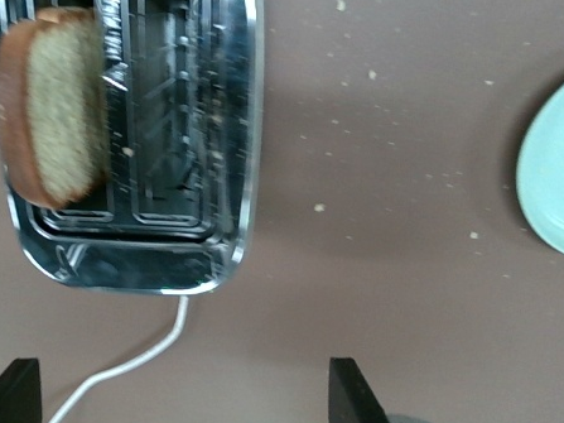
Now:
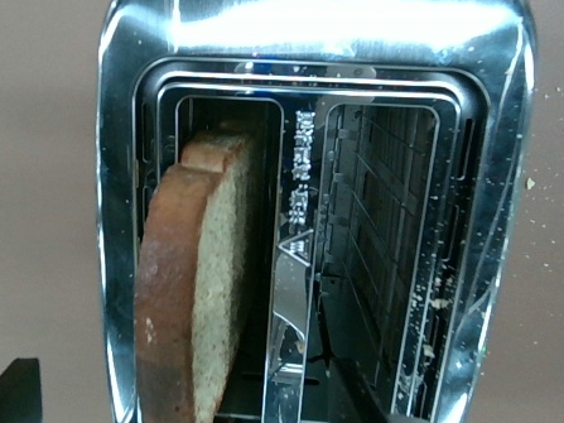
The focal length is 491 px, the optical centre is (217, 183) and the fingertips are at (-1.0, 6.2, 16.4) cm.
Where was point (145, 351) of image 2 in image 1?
[0, 126]
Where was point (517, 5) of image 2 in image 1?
out of view
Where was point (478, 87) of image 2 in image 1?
out of view
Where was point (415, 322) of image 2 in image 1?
[200, 129]
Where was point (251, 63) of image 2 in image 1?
out of view
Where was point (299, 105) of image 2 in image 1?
out of view
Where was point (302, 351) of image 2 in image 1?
[130, 156]
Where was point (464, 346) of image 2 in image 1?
[234, 145]
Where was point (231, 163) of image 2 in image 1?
[70, 21]
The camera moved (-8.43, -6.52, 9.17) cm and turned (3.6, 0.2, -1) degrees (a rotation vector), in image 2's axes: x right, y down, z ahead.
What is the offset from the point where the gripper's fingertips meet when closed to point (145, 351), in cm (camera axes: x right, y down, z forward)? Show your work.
Same point in image 1: (0, 126)
Lens distortion: small
With the camera's turn undone = (0, 126) rotated by (-3.6, -0.2, 1) degrees = (0, 153)
Shift in y = 153 − 351 = -198 px
Pixels from centre = 153 − 183 = -30 px
Depth = (focal length × move down − pixels from centre × move ahead) / shift = (491 × (-6.52) − (-30) × 9.17) / (-198) = (-3201.32 − (-275.1)) / (-198) = -2926.22 / (-198) = 14.8 cm
Right of the camera = (x − centre x) × depth / focal length = (145 − 217) × 14.8 / 491 = -2.2 cm
Down from the camera = (y − centre y) × depth / focal length = (351 − 183) × 14.8 / 491 = 5.1 cm
From the fingertips = (right, down, depth) − fingertips = (-2.2, 5.1, 14.8) − (-1.0, 6.2, 16.4) = (-1.2, -1.1, -1.6) cm
Between the fingers? maybe
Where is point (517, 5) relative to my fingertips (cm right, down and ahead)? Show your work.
Same point in image 1: out of view, so can't triangulate
Depth by eye ≈ 15.0 cm
Right of the camera = (x − centre x) × depth / focal length = (517 − 217) × 15.0 / 491 = 9.2 cm
Down from the camera = (y − centre y) × depth / focal length = (5 − 183) × 15.0 / 491 = -5.4 cm
From the fingertips = (right, down, depth) − fingertips = (9.2, -5.4, 15.0) − (-1.0, 6.2, 16.4) = (10.2, -11.6, -1.4) cm
Between the fingers? no
